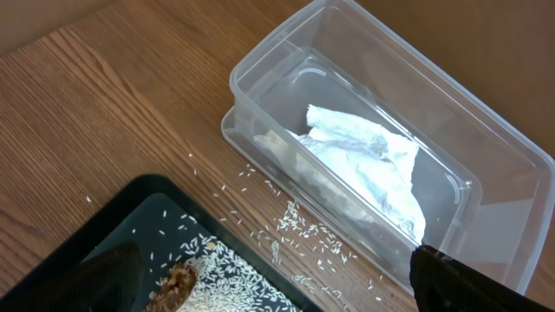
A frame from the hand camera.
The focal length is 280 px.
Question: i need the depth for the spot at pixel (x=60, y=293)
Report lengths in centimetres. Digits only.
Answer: 6.1

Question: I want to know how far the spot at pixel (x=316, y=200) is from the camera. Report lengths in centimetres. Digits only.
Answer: 32.6

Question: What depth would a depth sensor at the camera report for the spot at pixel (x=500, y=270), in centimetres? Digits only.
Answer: 26.2

